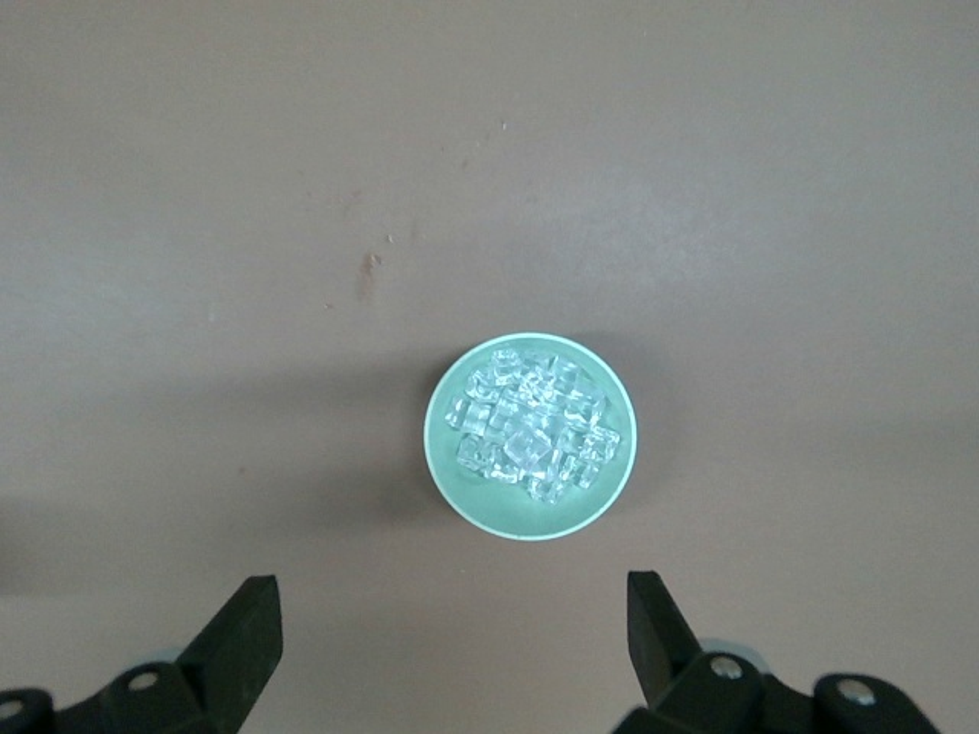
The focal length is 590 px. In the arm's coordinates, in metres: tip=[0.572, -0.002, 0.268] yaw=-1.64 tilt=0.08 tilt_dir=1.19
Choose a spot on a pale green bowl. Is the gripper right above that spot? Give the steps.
Pale green bowl: pixel (497, 508)
Where the gripper would land: (500, 425)
Offset right in the image: about -0.002 m
Offset up in the image: about -0.056 m
Image right, in the arm's axes = (cos(yaw), sin(yaw)) = (cos(-1.64), sin(-1.64)) = (-0.069, -0.998)
Image up, in the arm's axes = (-sin(yaw), cos(yaw)) = (0.998, -0.069)
Move = offset right * image right + offset up * image up = -0.002 * (-0.069, -0.998) + (-0.056) * (0.998, -0.069) = (-0.056, 0.006) m
Goal = tip + move = (0.572, -0.002) + (-0.056, 0.006) = (0.516, 0.004) m
Distance to move = sqrt((-0.056)^2 + 0.006^2) = 0.056 m
Lined up (within 0.02 m)? 0.056 >= 0.02, so no
